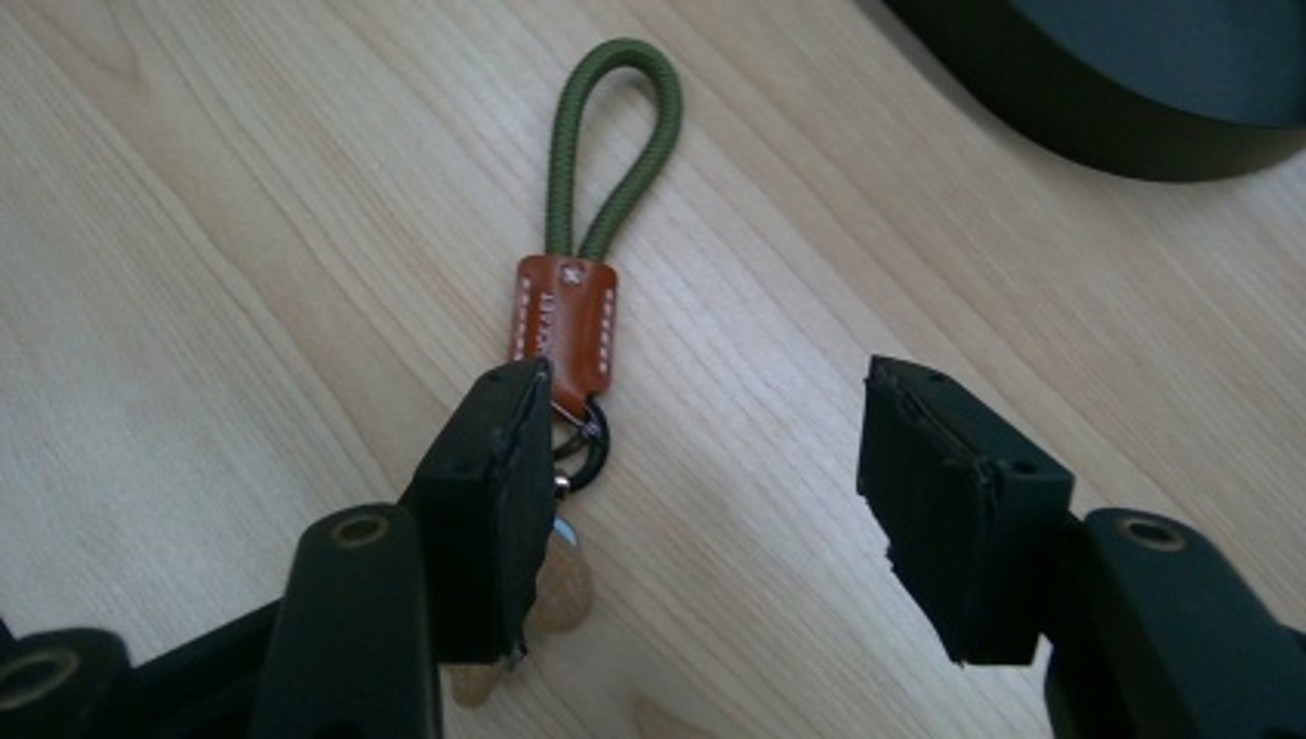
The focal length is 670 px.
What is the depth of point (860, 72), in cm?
19.2
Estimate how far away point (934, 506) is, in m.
0.08
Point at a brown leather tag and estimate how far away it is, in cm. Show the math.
Location: (565, 306)
Edges: (556, 402), (570, 261)
Size in the image = √((570 − 556)² + (402 − 261)²) = 142 px
Real size ≈ 3.4 cm
Distance from the camera = focal length × real size ÷ size in the image = 670 × 3.4 ÷ 142 = 16.0 cm
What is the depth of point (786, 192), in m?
0.18
